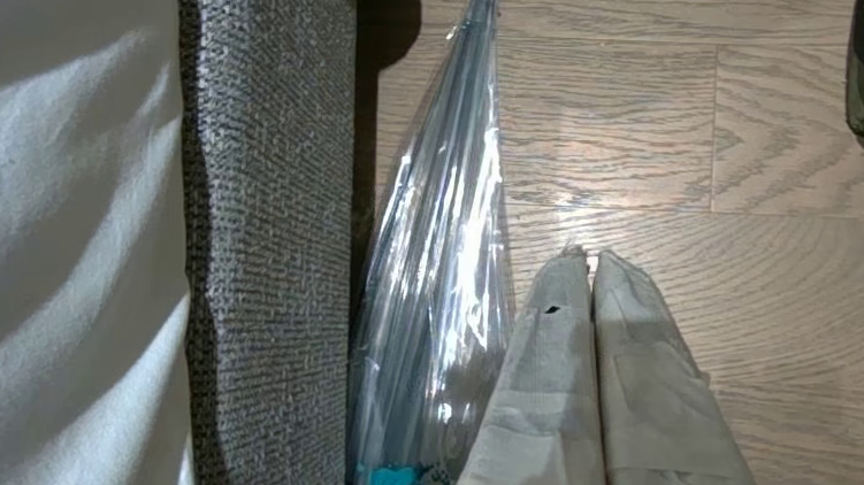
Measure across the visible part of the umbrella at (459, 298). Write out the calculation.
Physical span ~ 10.9 cm
Edges: (367, 280), (510, 308)
Span in the image = sqrt((510 - 367)**2 + (308 - 280)**2) = 146 px
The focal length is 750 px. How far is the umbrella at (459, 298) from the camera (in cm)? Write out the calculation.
Distance from the camera = focal length * physical span / span in the image = 750 * 10.9 / 146 = 56.0 cm
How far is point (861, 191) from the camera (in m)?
0.583
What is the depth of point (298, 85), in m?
0.357
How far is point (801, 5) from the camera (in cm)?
58.3
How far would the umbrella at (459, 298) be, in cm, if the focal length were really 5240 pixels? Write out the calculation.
Distance from the camera = focal length * physical span / span in the image = 5240 * 10.9 / 146 = 391.2 cm
